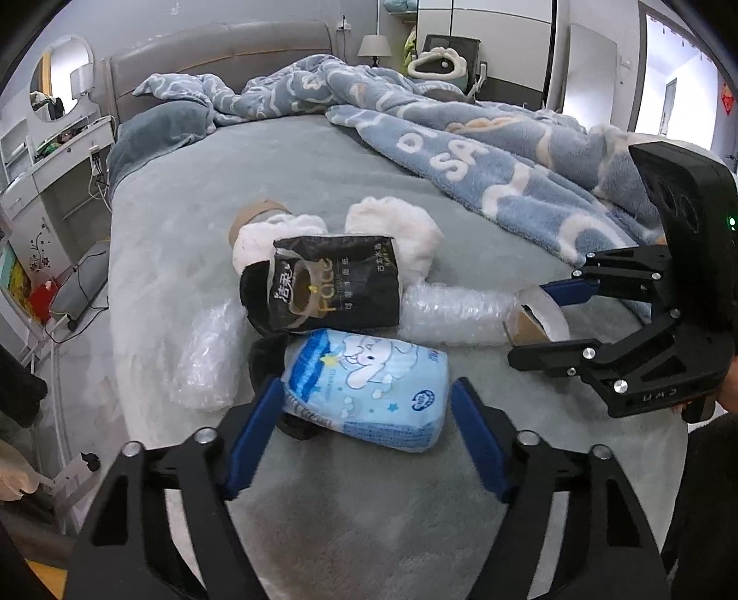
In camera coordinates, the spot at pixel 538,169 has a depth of 26.6 cm.
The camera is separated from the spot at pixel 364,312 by 15.2 cm.
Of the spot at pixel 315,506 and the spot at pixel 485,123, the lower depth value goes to the spot at pixel 315,506.
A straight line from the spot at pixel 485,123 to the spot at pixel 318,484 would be 42.4 cm long.
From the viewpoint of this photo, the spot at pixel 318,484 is 10.8 cm away.
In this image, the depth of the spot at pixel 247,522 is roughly 9.3 cm.
